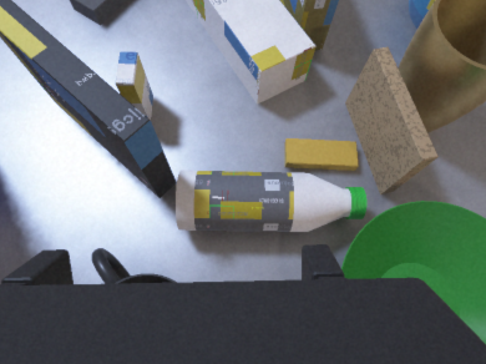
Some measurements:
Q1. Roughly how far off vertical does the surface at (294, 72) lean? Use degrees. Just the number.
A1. 0

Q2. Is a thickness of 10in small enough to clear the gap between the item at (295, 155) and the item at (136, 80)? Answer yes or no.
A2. no

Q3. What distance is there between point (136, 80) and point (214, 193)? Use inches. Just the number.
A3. 5

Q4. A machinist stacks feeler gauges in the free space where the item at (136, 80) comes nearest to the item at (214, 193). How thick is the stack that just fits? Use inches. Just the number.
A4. 3

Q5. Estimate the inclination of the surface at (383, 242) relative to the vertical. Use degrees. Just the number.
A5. 44

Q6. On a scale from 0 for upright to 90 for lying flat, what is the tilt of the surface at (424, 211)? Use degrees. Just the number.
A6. 43

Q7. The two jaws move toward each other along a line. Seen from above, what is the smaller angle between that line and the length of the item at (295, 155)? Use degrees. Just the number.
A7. 2

